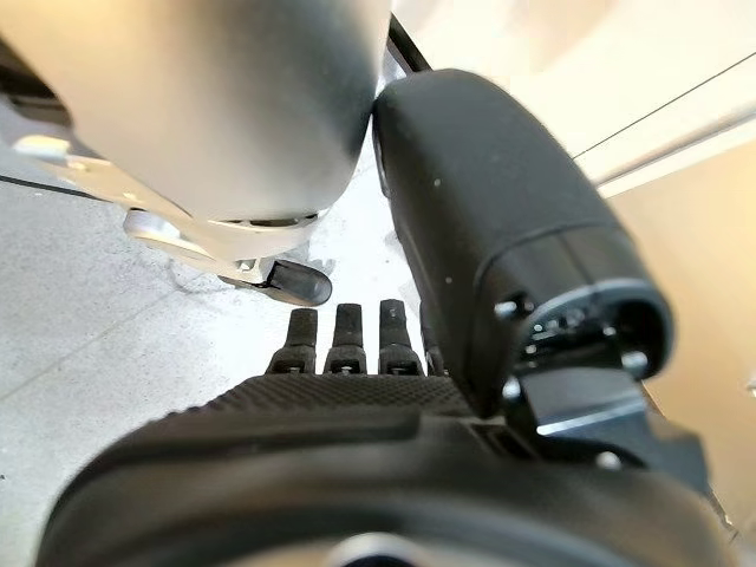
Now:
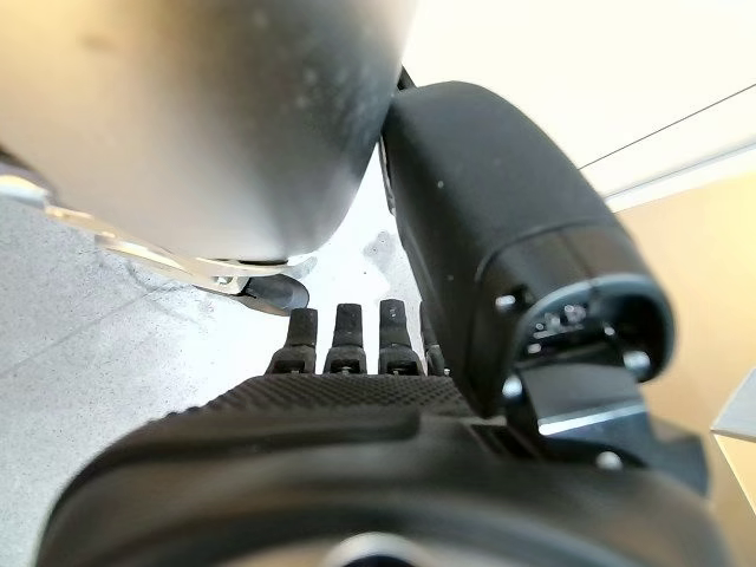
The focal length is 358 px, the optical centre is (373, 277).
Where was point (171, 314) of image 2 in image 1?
[202, 308]
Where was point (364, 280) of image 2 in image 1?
[386, 269]
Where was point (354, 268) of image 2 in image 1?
[376, 257]
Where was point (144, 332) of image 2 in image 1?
[177, 325]
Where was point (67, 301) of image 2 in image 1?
[105, 298]
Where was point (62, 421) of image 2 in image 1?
[104, 411]
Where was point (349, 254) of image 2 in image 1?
[370, 243]
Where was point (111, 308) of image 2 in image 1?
[145, 304]
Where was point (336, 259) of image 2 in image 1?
[357, 248]
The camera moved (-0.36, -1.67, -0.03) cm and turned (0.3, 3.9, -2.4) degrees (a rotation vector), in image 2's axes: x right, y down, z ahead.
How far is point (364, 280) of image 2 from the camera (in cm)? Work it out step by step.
Match in image 1: (386, 269)
Lens distortion: small
With the camera's turn undone = (386, 269) rotated by (-0.3, -3.9, 2.4) degrees = (362, 271)
Parallax in y = 271 - 280 = -9 px, too small to triangulate
Depth by eye ~ 62.2 cm
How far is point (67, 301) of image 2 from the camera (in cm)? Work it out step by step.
Match in image 1: (105, 298)
Lens distortion: small
With the camera's turn undone = (105, 298) rotated by (-0.3, -3.9, 2.4) degrees = (64, 289)
Parallax in y = 289 - 301 = -12 px
Pixels from centre = 289 - 277 = 12 px
Depth = (focal length * move down - pixels from centre * move ahead) / parallax = (358 * (-1.67) - 12 * (-0.03)) / (-12) = (-597.86 - (-0.36)) / (-12) = -597.5 / (-12) = 49.8 cm
